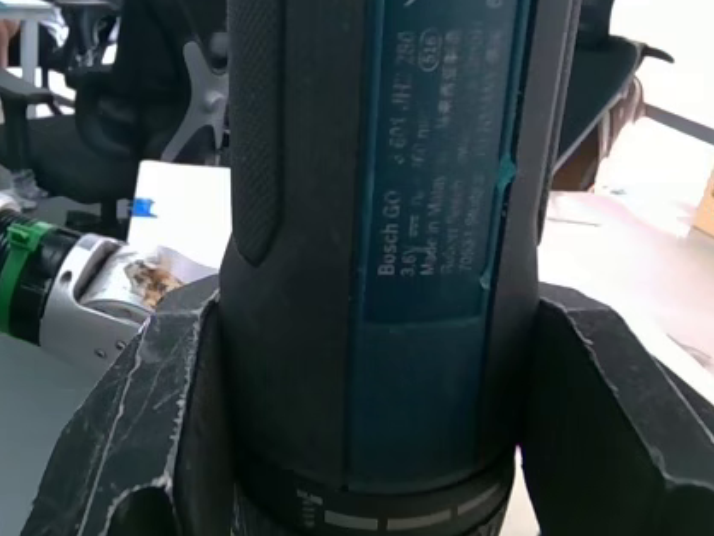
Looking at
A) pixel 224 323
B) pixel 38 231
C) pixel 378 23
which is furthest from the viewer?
pixel 38 231

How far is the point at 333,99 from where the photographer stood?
0.199 feet

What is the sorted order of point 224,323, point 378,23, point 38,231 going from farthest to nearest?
point 38,231, point 224,323, point 378,23

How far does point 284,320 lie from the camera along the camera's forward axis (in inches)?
2.81

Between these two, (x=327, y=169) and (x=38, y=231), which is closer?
(x=327, y=169)

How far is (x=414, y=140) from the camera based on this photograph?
2.44 inches

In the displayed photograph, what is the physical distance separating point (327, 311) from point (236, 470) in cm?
2.8

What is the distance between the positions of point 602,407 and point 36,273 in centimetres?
27.1

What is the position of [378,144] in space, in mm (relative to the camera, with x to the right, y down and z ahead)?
(2, -11, 62)

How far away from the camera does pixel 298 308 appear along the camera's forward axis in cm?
7.0

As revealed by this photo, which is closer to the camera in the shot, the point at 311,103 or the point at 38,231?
the point at 311,103

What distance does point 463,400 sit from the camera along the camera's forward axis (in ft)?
0.25

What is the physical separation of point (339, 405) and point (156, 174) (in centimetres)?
62.9

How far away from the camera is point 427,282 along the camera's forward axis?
0.07 meters

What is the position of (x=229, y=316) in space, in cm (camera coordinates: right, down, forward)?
(-1.5, 0.6, 7.7)

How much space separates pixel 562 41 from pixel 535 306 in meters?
0.03

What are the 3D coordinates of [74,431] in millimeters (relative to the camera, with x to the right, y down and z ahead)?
(-27, 16, 64)

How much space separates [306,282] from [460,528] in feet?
0.12

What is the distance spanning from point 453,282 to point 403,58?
0.02 m

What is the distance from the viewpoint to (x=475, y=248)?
68 mm

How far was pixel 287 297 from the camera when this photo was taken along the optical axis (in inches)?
2.75

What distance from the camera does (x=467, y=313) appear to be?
7.1cm

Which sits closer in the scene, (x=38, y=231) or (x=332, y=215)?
(x=332, y=215)
